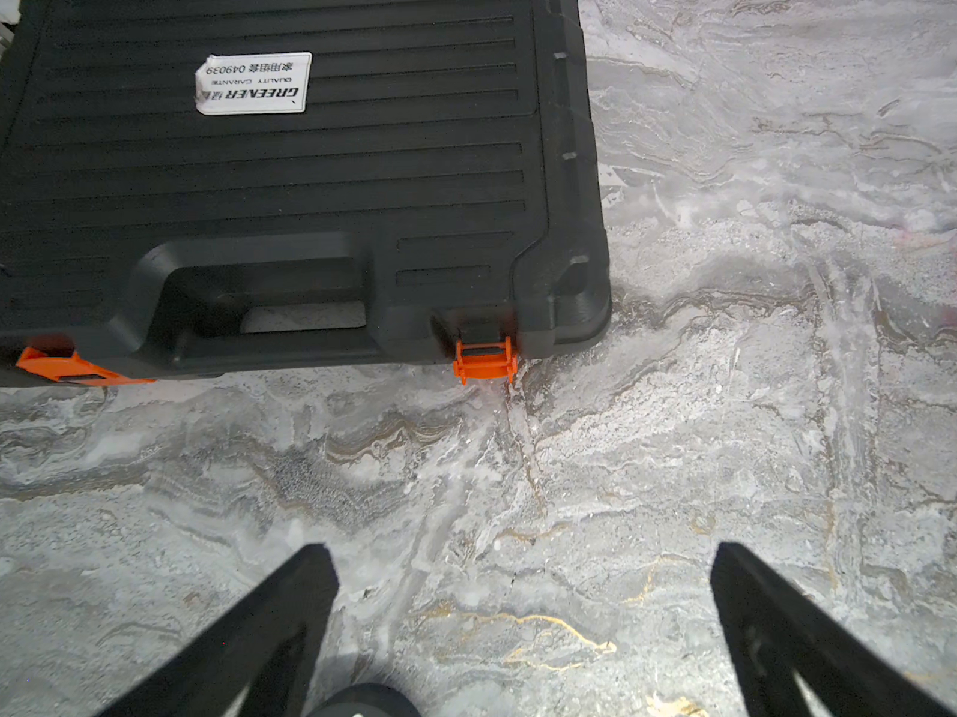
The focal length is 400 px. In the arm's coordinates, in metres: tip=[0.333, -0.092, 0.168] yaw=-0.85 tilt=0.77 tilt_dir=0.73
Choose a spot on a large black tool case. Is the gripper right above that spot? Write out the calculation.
Large black tool case: pixel (406, 206)
Where the gripper would land: (525, 511)
Gap right in the image ≈ -0.061 m
Gap up in the image ≈ 0.144 m
Image right, in the arm's axes = (cos(yaw), sin(yaw)) = (cos(-0.85), sin(-0.85)) = (0.660, -0.751)
Image up, in the arm's axes = (-sin(yaw), cos(yaw)) = (0.751, 0.660)
Move = gap right × image right + gap up × image up = -0.061 × (0.660, -0.751) + 0.144 × (0.751, 0.660) = (0.068, 0.141) m
Goal = tip + move = (0.333, -0.092) + (0.068, 0.141) = (0.401, 0.049) m
Length of the move = √(0.068² + 0.141²) = 0.157 m
Lined up (within 0.02 m)? 0.157 ≥ 0.02, so no
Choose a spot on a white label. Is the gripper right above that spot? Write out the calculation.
White label: pixel (242, 83)
Where the gripper would land: (525, 511)
Gap right in the image ≈ -0.164 m
Gap up in the image ≈ 0.223 m
Image right, in the arm's axes = (cos(yaw), sin(yaw)) = (cos(-0.85), sin(-0.85)) = (0.660, -0.751)
Image up, in the arm's axes = (-sin(yaw), cos(yaw)) = (0.751, 0.660)
Move = gap right × image right + gap up × image up = -0.164 × (0.660, -0.751) + 0.223 × (0.751, 0.660) = (0.059, 0.270) m
Goal = tip + move = (0.333, -0.092) + (0.059, 0.270) = (0.392, 0.178) m
Length of the move = √(0.059² + 0.270²) = 0.276 m
Lined up (within 0.02 m)? 0.276 ≥ 0.02, so no
